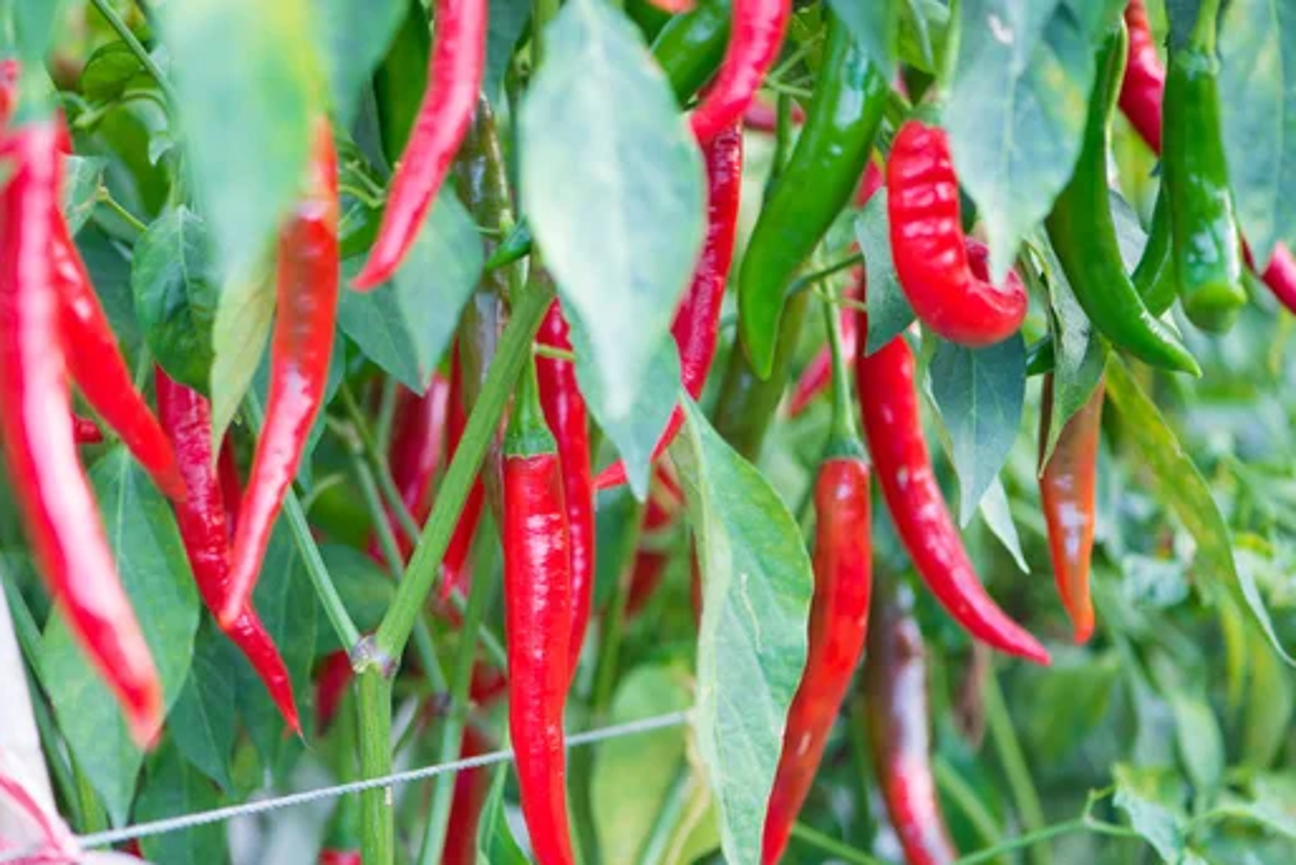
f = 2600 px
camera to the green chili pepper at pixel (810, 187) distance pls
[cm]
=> 62.9 centimeters.
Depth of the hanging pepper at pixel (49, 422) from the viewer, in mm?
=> 493 millimeters.
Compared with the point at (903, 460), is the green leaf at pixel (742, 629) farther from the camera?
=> No.
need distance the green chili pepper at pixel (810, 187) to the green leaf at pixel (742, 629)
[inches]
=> 4.3 inches.
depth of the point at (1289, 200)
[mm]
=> 580 millimeters.
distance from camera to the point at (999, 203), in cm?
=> 53.9 centimeters.
